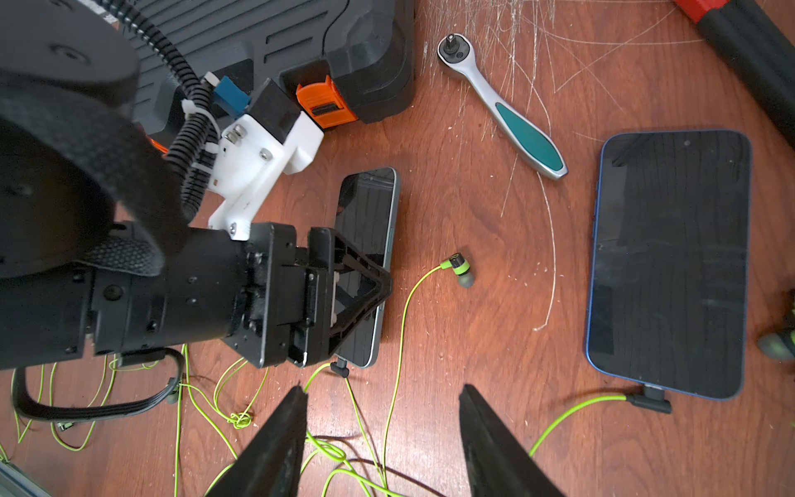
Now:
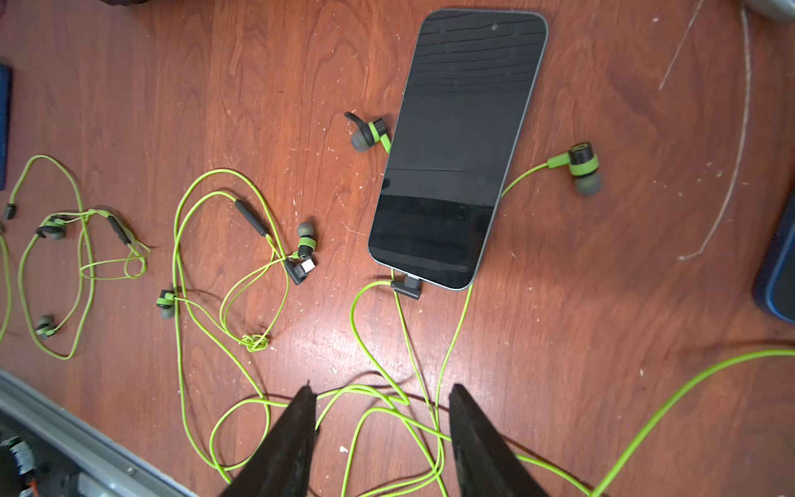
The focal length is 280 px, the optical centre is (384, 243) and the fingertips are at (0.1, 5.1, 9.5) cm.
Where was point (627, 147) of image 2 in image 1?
[488, 253]
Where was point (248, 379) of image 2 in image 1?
[234, 456]
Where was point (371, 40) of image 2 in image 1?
[328, 188]
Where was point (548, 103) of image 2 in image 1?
[437, 226]
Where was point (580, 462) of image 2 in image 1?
out of view
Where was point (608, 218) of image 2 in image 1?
[485, 302]
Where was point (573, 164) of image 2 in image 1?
[453, 267]
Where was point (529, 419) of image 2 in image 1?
[453, 474]
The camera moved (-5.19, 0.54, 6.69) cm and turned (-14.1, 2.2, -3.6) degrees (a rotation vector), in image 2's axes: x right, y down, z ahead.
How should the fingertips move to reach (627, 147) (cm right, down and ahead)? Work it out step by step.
Same point in image 1: (488, 253)
Lens distortion: small
Without the rotation = (488, 253) rotated by (14.1, -2.2, 3.6) degrees = (479, 190)
Parallax in x = 479 - 627 = -148 px
Pixels from centre = 479 - 384 = 95 px
Depth = (focal length * move right - pixels from centre * move ahead) / parallax = (280 * (-5.19) - 95 * 6.69) / (-148) = (-1453.2 - 635.55) / (-148) = -2088.75 / (-148) = 14.1 cm
Right of the camera ~ 12.3 cm
Down from the camera ~ -4.6 cm
Offset = (right, down, depth) - fingertips = (12.3, -4.6, 14.1) - (0.1, 5.1, 9.5) = (12.2, -9.7, 4.6) cm
Would the fingertips close on that exact spot? no
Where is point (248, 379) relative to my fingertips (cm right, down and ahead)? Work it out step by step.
Same point in image 1: (234, 456)
Lens distortion: small, but non-square pixels can throw off triangulation
Depth ~ 23.1 cm
Right of the camera ~ -11.2 cm
Down from the camera ~ 10.4 cm
Offset = (right, down, depth) - fingertips = (-11.2, 10.4, 23.1) - (0.1, 5.1, 9.5) = (-11.3, 5.3, 13.6) cm
Would the fingertips close on that exact spot? no
